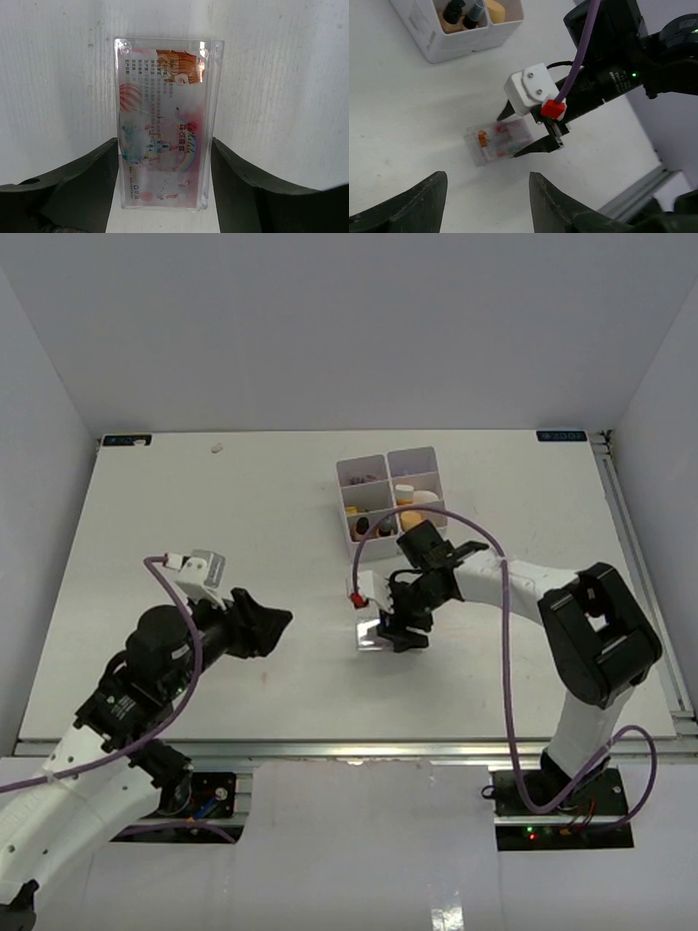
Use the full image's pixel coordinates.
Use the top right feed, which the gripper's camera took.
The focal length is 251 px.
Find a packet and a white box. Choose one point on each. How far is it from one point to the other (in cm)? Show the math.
Packet: at (497, 142), depth ~ 40.3 cm
White box: at (457, 46), depth ~ 39.7 cm
Offset in the image plane ~ 16.5 cm
Depth offset = 40.3 - 39.7 = 0.6 cm
Total distance = sqrt(offset in the image plane**2 + depth offset**2) = sqrt(16.5**2 + 0.6**2) = 16.5 cm
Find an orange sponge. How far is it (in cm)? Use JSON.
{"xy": [497, 8], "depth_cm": 40.9}
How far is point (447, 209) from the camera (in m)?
0.34
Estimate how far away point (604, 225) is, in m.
0.07
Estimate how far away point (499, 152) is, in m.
0.40
